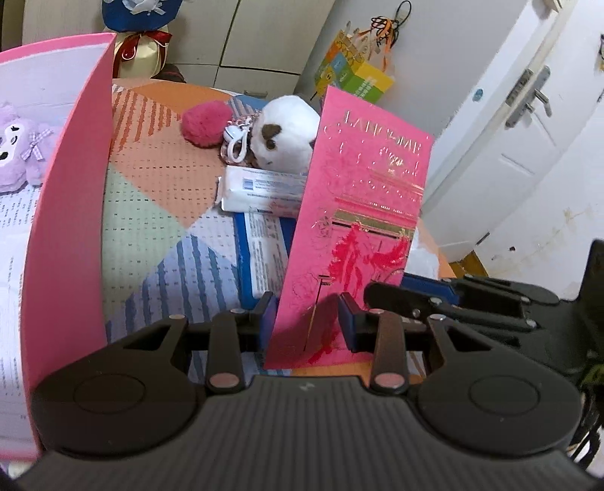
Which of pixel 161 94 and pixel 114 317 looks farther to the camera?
pixel 161 94

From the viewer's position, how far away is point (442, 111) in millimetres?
572

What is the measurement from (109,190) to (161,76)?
1.982 feet

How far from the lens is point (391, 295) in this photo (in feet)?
0.51

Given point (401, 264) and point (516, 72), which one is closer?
point (401, 264)

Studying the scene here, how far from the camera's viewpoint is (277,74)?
97.3cm

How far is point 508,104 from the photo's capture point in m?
0.53

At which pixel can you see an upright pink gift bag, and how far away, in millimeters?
(362, 212), 169 millimeters

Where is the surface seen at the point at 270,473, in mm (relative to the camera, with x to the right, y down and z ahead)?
(-6, 40, 34)

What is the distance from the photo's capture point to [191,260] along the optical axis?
19.5cm

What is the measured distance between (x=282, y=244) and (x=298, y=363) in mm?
88

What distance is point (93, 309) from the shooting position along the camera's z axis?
0.371 feet

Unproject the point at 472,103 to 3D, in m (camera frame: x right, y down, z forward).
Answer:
(0.390, -0.302, 0.525)

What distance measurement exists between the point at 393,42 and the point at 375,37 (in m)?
0.06

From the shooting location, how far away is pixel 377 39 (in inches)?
25.23

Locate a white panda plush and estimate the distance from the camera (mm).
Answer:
(287, 132), 226 mm

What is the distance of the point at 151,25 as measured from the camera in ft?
1.42

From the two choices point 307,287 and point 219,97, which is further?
point 219,97

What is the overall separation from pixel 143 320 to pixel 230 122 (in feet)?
0.69
